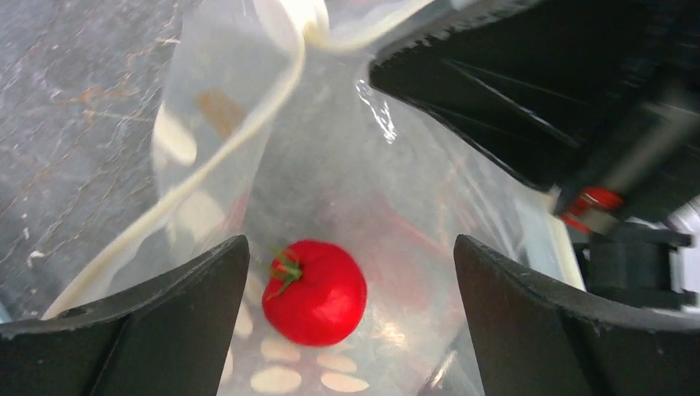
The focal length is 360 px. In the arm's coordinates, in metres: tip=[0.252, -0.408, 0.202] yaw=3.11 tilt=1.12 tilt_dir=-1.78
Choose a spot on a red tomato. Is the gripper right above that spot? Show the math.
Red tomato: pixel (315, 291)
Spot straight below the gripper: (292, 256)
Error right in the picture ≈ 0.014 m
Error up in the picture ≈ -0.026 m
Picture right, in the arm's axes = (cos(yaw), sin(yaw)) = (cos(3.11), sin(3.11)) = (-1.000, 0.032)
Picture up, in the arm's axes = (-sin(yaw), cos(yaw)) = (-0.032, -1.000)
Move = error right × picture right + error up × picture up = 0.014 × (-1.000, 0.032) + (-0.026) × (-0.032, -1.000) = (-0.013, 0.026) m
New position = tip + move = (0.252, -0.408) + (-0.013, 0.026) = (0.239, -0.382) m
Distance to move = √((-0.013)² + 0.026²) = 0.029 m
Lined up (within 0.02 m)? 0.029 ≥ 0.02, so no
